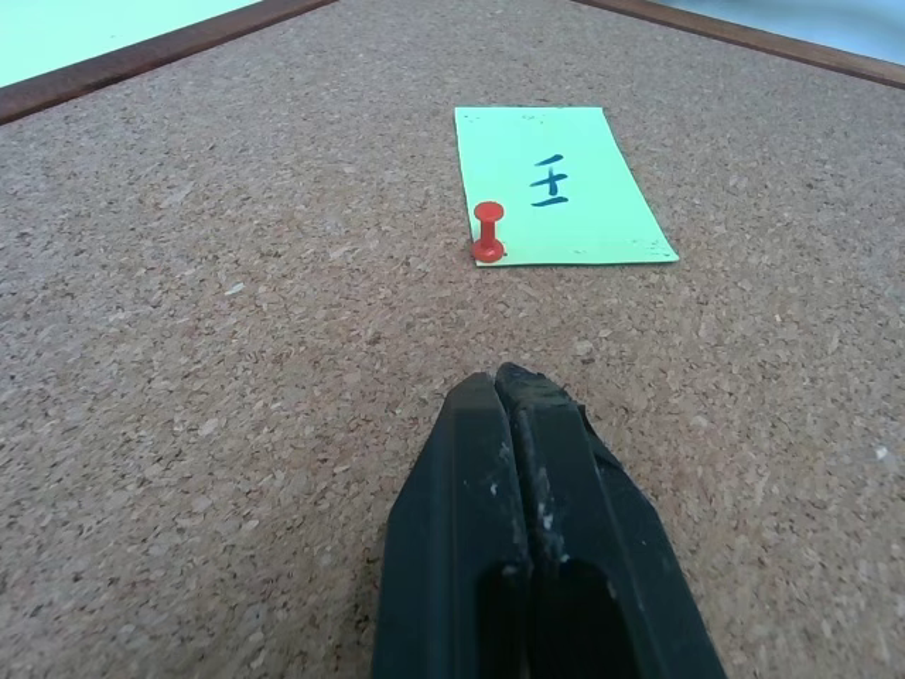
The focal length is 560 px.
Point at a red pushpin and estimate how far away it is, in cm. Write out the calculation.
Pixel: (488, 251)
Edge pixels: (488, 201), (488, 262)
Size in pixels = 262 − 201 = 61 px
Physical size ≈ 1.5 cm
Distance = focal length × physical size / size in pixels = 560 × 1.5 / 61 = 13.8 cm
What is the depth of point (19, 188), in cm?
14.8
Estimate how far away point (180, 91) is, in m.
0.19
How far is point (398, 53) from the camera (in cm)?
21.6
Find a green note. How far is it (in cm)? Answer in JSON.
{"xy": [552, 163], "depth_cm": 16.9}
